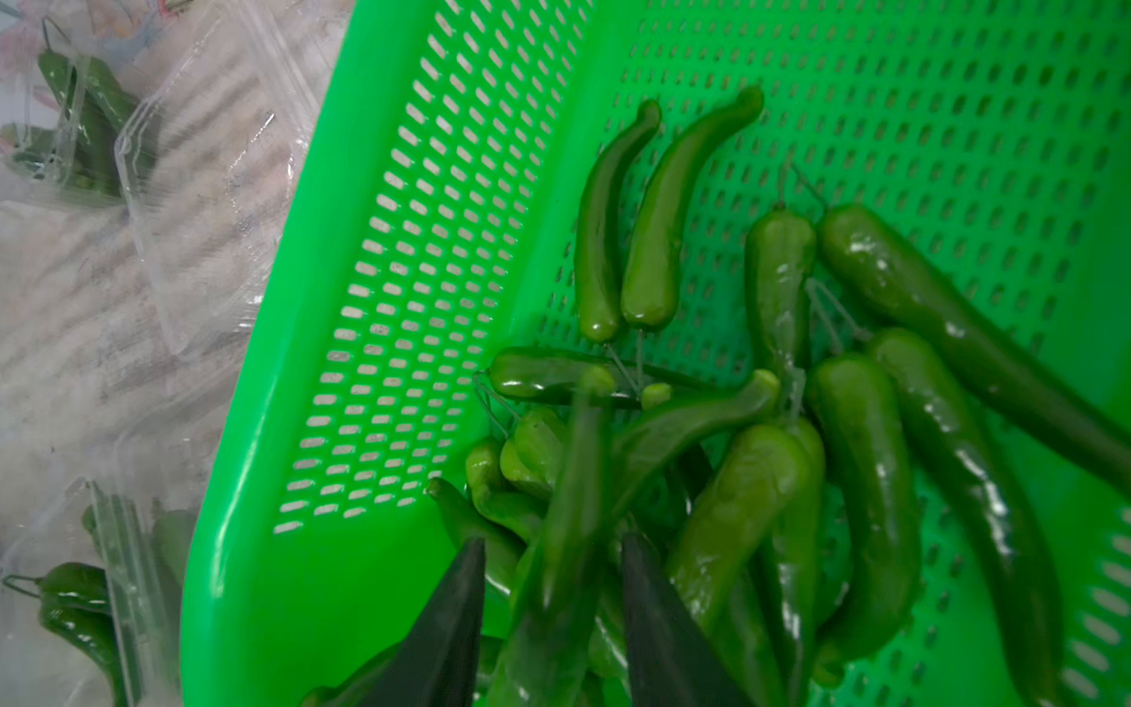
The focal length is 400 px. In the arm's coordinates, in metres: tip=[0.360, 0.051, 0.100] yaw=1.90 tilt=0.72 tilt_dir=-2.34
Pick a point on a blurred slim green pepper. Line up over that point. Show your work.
Blurred slim green pepper: at (576, 465)
Spot straight below the gripper: (554, 564)
Gap right in the picture: about 0.004 m
Gap up in the picture: about 0.022 m
Picture right, in the arm's axes = (cos(yaw), sin(yaw)) = (cos(1.90), sin(1.90)) = (-0.323, 0.946)
Picture up, in the arm's axes = (-sin(yaw), cos(yaw)) = (-0.946, -0.323)
Move = gap right * picture right + gap up * picture up = 0.004 * (-0.323, 0.946) + 0.022 * (-0.946, -0.323) = (-0.022, -0.003) m
Goal = tip + move = (0.360, 0.051) + (-0.022, -0.003) = (0.338, 0.048) m
Length of the move = sqrt((-0.022)^2 + (-0.003)^2) = 0.022 m
Lined up to begin with (within 0.02 m)? 0.022 >= 0.02, so no
